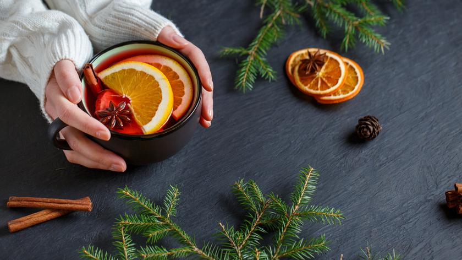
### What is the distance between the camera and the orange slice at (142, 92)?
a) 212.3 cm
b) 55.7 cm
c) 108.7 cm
b

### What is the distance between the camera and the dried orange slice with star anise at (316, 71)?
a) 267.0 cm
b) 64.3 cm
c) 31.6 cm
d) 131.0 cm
b

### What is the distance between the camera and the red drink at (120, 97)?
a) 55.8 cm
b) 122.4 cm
a

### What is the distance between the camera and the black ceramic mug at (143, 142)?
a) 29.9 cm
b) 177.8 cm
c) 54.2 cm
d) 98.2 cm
c

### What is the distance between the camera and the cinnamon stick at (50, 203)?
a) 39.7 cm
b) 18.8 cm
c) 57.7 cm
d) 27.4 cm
c

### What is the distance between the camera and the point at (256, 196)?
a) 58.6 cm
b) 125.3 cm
a

